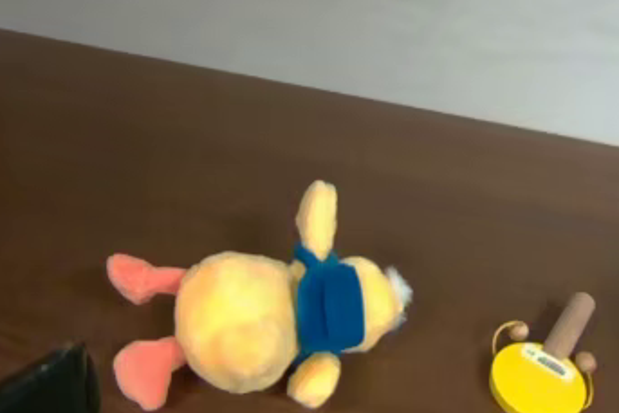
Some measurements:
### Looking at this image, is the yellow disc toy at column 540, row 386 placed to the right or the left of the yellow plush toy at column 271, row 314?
Right

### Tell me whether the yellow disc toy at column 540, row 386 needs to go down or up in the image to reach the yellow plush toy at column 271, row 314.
Up

